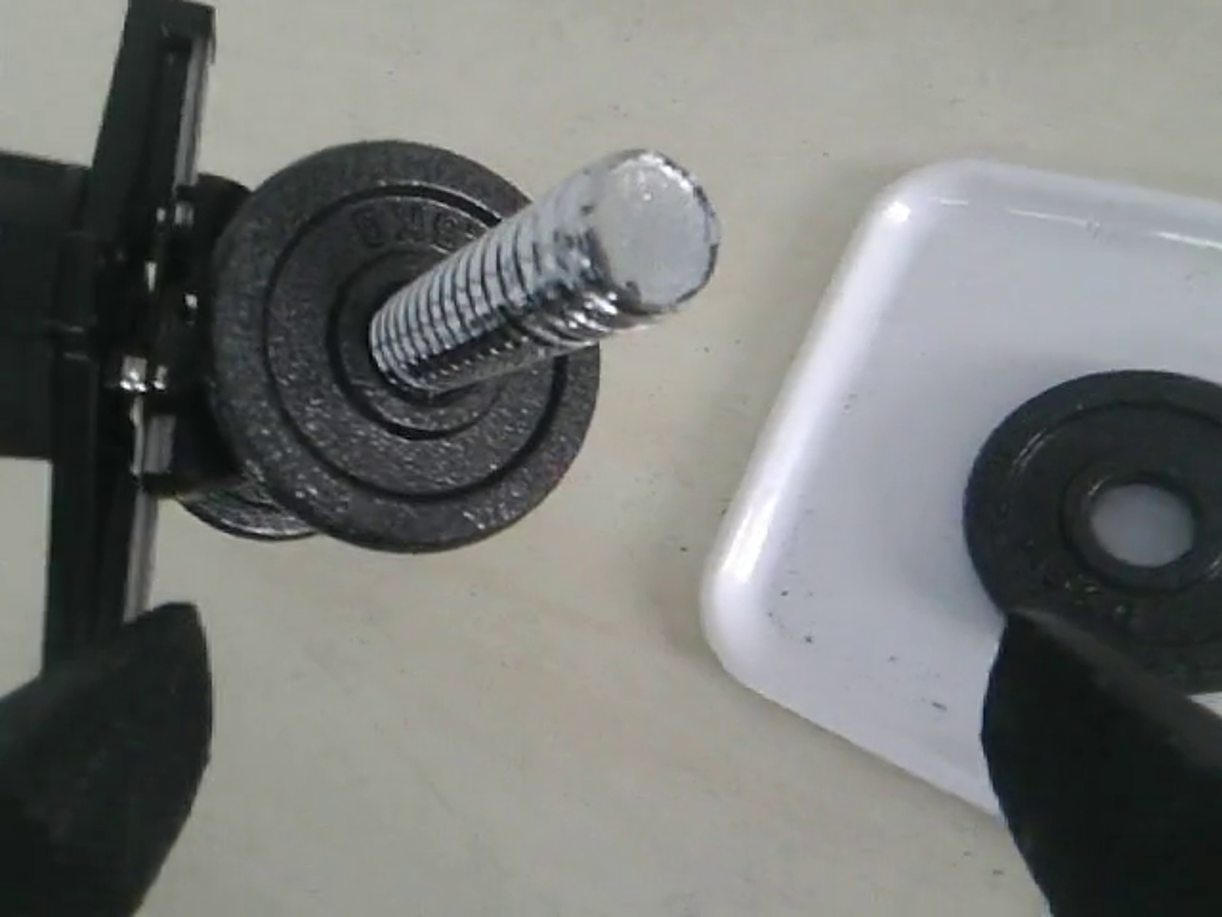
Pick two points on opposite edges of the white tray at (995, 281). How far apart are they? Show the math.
Actual size ≈ 20.1 cm
Opposite edges: (823, 726), (1103, 183)
Size in pixels = √((1103 − 823)² + (726 − 183)²) = 611 px
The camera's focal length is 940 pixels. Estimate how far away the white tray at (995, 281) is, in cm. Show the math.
Depth = focal length × actual size / size in pixels = 940 × 20.1 / 611 = 30.9 cm
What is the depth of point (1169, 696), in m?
0.093
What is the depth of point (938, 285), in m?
0.328
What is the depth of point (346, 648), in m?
0.375
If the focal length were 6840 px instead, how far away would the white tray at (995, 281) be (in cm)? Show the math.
Depth = focal length × actual size / size in pixels = 6840 × 20.1 / 611 = 225.0 cm
